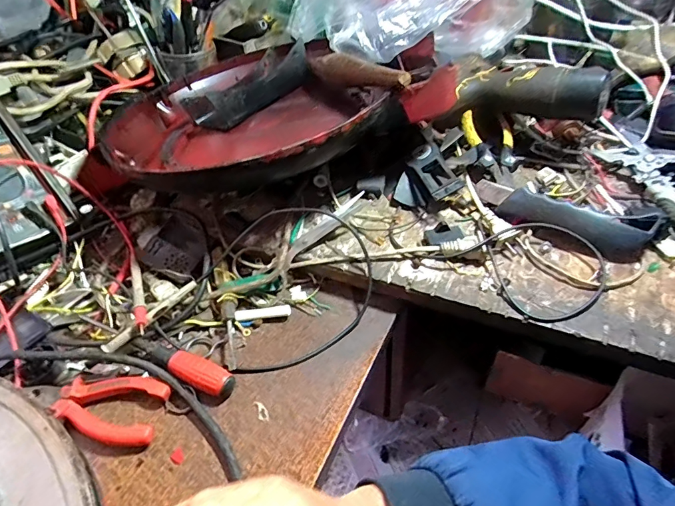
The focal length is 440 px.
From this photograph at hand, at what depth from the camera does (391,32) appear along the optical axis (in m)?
0.467

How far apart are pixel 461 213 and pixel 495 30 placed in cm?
27.2

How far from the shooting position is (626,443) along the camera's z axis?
81.3cm

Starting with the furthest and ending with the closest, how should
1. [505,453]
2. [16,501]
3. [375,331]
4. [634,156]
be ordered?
[634,156] > [375,331] > [505,453] > [16,501]

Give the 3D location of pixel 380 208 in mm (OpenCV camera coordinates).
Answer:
(46, -48, 468)

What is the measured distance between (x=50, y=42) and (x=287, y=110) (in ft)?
1.440

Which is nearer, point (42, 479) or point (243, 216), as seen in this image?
point (42, 479)

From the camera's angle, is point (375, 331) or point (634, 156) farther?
point (634, 156)

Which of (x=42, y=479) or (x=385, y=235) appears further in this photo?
(x=385, y=235)

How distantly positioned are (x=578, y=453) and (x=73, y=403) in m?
0.389

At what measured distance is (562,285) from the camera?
380mm

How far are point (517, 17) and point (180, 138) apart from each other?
448 millimetres

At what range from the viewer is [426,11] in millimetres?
470

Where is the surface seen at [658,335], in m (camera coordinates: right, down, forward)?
(0.251, 0.065, 0.341)

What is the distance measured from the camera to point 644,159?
449mm

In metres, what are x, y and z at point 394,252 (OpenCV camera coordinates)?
(0.054, -0.001, 0.412)

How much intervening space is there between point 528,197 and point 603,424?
71.7cm

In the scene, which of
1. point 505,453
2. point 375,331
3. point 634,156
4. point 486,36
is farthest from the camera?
point 486,36

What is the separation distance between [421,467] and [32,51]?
2.537ft

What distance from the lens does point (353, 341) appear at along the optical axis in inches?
15.60

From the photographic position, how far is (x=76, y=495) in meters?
0.235

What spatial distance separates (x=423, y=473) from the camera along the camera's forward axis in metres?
0.296

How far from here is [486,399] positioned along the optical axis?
1139 mm
